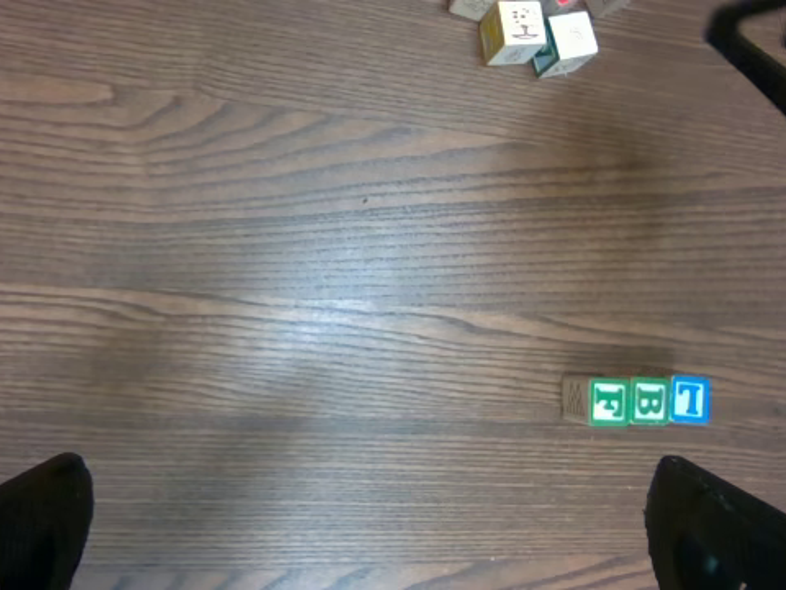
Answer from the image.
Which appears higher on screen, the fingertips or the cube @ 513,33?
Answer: The cube @ 513,33.
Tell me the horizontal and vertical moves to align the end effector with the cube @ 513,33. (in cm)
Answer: 9.9 centimetres to the right, 7.4 centimetres up.
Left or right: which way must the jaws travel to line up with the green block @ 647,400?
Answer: Right.
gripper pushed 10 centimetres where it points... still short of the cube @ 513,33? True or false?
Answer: True.
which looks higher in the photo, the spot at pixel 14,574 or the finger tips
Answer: The finger tips.
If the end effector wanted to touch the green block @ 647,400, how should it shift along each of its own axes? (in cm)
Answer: 18.4 centimetres to the right, 13.6 centimetres down, 20.4 centimetres forward.
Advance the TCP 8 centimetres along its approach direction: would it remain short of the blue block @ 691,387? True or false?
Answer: True.
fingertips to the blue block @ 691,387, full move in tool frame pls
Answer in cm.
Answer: 21.4 centimetres to the right, 13.0 centimetres down, 20.9 centimetres forward.
